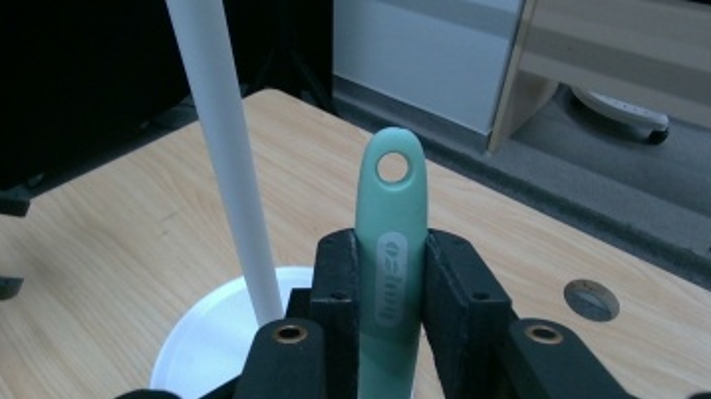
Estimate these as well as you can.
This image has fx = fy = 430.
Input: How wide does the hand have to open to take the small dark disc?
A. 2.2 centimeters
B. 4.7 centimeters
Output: B. 4.7 centimeters
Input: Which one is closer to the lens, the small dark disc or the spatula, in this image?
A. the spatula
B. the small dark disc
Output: A. the spatula
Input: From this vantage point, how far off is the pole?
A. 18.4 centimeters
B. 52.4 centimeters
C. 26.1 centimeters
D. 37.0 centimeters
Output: A. 18.4 centimeters
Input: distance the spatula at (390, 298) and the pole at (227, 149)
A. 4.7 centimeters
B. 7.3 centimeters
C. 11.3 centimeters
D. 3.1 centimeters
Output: C. 11.3 centimeters
